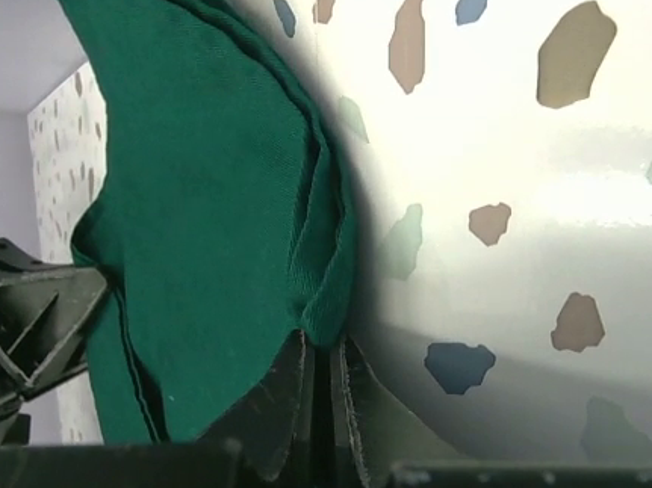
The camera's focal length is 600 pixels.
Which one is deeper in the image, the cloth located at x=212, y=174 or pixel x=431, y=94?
The cloth located at x=212, y=174.
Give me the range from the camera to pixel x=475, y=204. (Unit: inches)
About 4.4 inches.
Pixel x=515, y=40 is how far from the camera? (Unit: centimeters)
About 10.3 centimeters.
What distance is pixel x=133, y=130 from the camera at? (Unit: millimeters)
About 245 millimeters.
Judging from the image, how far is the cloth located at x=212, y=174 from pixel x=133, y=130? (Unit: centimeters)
About 6.5 centimeters.
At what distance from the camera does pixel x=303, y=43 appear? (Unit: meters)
About 0.158 meters.
